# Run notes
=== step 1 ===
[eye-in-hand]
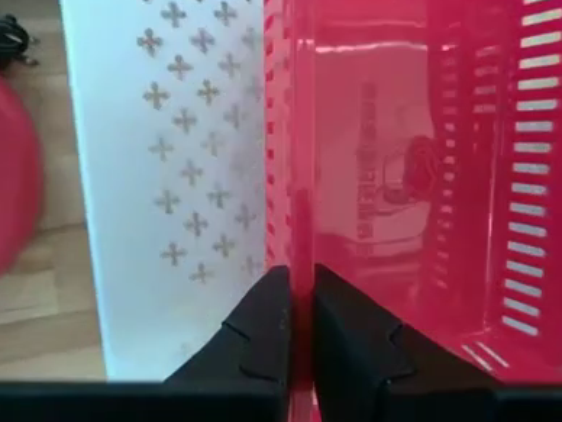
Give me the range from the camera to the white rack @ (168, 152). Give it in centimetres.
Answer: 14.2 centimetres from the camera.
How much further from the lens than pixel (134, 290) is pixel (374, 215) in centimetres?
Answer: Something like 4.2 centimetres.
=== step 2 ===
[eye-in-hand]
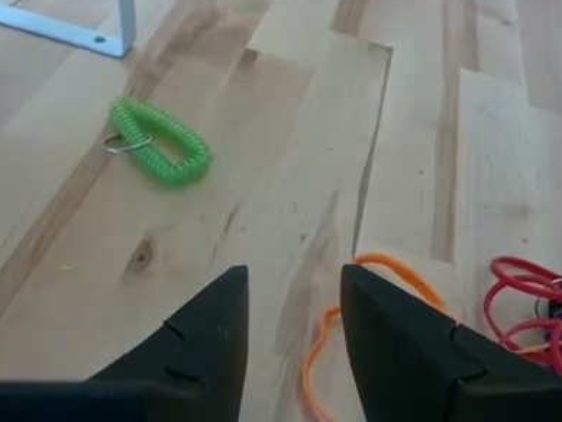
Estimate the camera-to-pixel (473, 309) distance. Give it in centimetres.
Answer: I'd say 20.0 centimetres.
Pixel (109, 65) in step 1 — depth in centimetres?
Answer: 13.5 centimetres or so.
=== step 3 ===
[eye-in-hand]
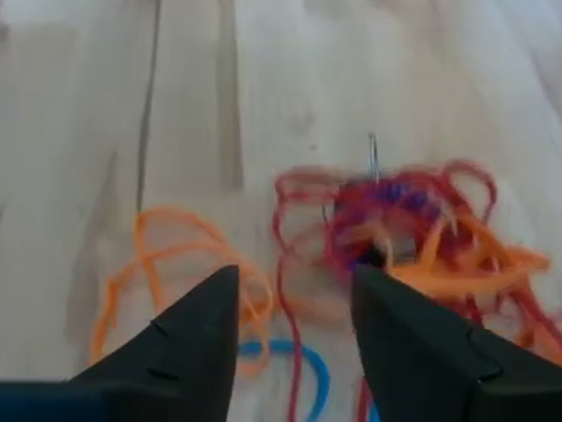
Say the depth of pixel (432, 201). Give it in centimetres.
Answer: 18.6 centimetres, roughly.
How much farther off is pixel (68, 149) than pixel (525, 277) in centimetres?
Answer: Pixel (68, 149) sits 3.5 centimetres further back.
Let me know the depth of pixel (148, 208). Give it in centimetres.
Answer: 19.5 centimetres or so.
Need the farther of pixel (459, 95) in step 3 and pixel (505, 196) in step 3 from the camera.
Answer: My answer is pixel (459, 95) in step 3.
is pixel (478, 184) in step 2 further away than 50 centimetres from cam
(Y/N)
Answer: N
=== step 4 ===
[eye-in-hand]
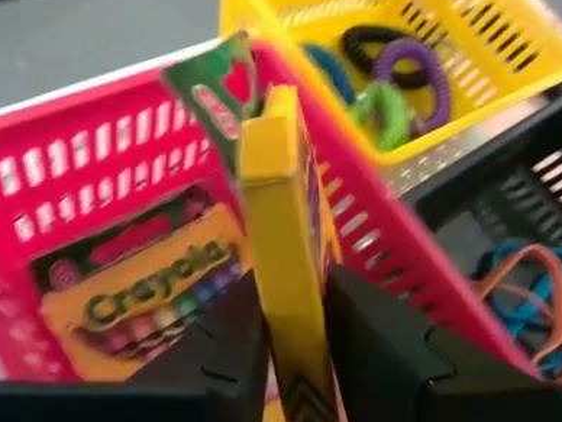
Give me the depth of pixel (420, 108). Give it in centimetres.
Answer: Approximately 26.6 centimetres.
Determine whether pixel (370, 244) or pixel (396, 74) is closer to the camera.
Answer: Pixel (370, 244) is closer.
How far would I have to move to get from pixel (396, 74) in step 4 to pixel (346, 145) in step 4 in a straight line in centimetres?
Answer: Looks like 12.4 centimetres.
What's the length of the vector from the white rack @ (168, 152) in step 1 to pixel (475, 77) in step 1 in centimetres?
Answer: I get 12.4 centimetres.
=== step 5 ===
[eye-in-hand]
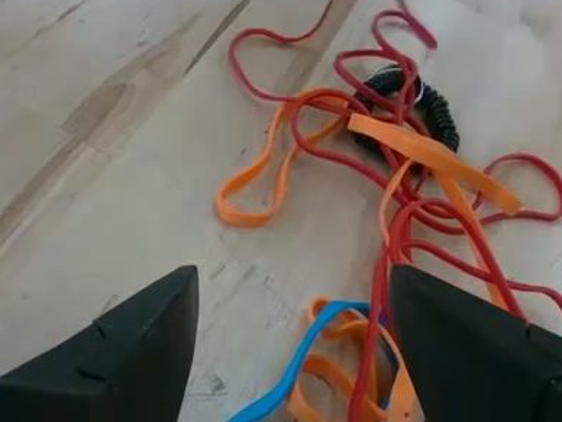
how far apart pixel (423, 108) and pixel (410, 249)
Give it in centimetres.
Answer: 7.3 centimetres
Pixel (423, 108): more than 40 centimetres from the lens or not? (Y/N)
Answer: N
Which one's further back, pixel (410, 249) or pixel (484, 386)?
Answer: pixel (410, 249)
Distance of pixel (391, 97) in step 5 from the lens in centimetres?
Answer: Looks like 20.5 centimetres.
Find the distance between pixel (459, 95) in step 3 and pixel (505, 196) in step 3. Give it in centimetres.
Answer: Somewhere around 6.9 centimetres.
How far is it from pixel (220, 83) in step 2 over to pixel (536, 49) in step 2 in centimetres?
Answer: It comes to 23.0 centimetres.
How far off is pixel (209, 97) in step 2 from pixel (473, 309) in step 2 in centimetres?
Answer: Estimated: 16.5 centimetres.
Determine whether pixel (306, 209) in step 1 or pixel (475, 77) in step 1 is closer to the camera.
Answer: That's pixel (306, 209) in step 1.
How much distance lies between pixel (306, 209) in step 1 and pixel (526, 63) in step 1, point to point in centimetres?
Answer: About 14.0 centimetres, straight-line.
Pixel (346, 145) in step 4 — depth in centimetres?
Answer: Estimated at 15.2 centimetres.
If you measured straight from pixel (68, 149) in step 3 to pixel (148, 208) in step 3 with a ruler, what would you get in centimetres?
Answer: Roughly 4.9 centimetres.
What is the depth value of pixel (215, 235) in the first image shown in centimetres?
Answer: Close to 14.7 centimetres.
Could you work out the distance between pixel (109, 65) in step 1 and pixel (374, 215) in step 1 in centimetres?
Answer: Looks like 10.8 centimetres.
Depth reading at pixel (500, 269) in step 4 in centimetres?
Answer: It's 21.6 centimetres away.
